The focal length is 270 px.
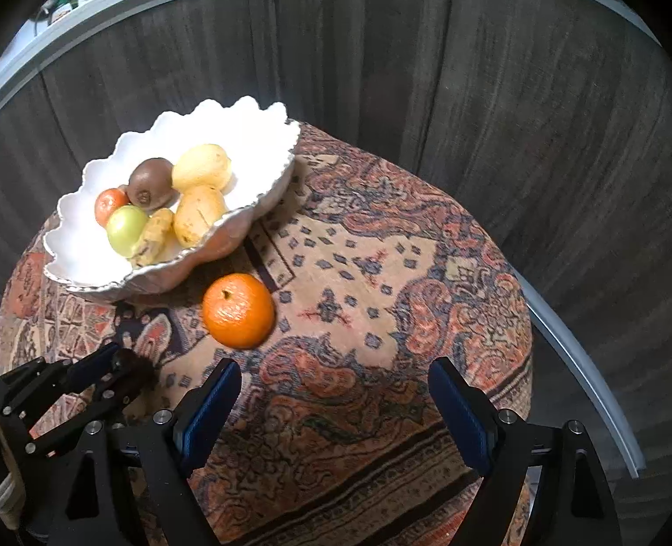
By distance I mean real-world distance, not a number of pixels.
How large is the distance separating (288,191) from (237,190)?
0.175ft

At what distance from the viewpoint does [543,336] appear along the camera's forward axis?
0.832ft

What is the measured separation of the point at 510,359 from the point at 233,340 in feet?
0.627

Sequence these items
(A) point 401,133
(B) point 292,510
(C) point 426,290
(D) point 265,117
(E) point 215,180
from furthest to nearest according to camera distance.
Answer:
(A) point 401,133 > (D) point 265,117 > (E) point 215,180 > (C) point 426,290 > (B) point 292,510

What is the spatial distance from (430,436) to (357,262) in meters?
0.135

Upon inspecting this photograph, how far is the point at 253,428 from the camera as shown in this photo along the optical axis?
0.459 ft

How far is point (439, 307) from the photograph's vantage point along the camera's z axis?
0.186 meters

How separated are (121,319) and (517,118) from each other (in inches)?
15.49

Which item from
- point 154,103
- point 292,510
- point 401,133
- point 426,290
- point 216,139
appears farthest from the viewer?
point 154,103

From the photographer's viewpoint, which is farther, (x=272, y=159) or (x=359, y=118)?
(x=359, y=118)

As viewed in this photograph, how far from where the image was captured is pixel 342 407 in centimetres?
14.8

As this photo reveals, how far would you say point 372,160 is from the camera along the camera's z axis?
279 mm

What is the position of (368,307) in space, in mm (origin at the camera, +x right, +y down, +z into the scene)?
(22, 23, 181)

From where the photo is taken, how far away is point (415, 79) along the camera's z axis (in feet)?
0.783

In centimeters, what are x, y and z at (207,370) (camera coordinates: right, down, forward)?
(-8.7, 6.5, 16.0)

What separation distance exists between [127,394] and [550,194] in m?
0.368

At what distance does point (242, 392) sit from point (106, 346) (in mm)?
104

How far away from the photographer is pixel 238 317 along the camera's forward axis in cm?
15.0

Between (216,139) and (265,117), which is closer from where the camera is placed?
(265,117)

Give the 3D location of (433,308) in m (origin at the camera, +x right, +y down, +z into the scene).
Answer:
(0.070, 0.025, 0.185)

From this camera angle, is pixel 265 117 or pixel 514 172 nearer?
pixel 514 172

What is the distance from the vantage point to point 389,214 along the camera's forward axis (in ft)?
0.776

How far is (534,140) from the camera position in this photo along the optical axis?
174 millimetres
